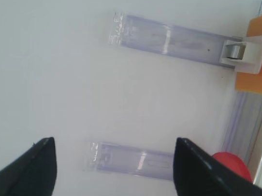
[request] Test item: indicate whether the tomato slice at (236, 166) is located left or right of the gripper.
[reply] That's right.
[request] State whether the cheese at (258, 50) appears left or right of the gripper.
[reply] I'd say right.
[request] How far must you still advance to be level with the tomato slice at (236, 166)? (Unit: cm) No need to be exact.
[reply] That'd be 9 cm.
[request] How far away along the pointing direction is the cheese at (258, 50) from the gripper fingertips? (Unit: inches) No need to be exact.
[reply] 5 in or so.
